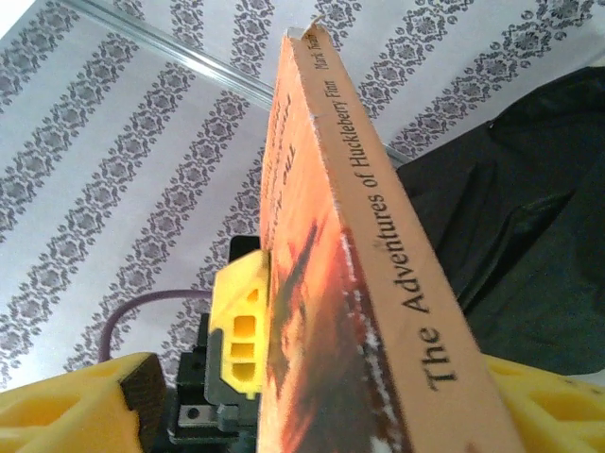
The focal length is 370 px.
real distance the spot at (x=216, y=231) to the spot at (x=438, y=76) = 0.51m.
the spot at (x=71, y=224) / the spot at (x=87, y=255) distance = 0.07m.
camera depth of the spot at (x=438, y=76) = 0.64m.
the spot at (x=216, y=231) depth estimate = 0.77m.
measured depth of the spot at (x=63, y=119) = 0.74m.
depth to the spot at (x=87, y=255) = 0.70m.
